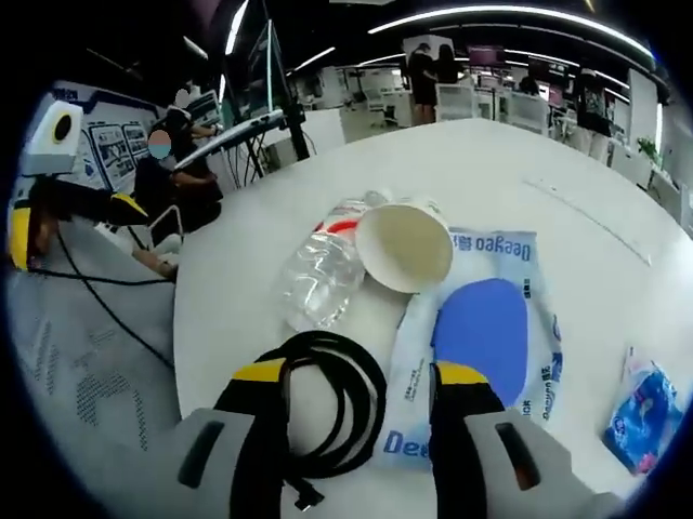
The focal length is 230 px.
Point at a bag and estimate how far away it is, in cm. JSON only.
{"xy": [501, 254], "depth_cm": 18.2}
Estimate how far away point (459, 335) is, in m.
0.144
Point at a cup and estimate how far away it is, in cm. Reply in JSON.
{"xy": [403, 237], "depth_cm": 16.0}
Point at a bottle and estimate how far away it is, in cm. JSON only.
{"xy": [321, 276], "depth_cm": 16.9}
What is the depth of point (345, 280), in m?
0.178
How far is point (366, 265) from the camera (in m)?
0.178
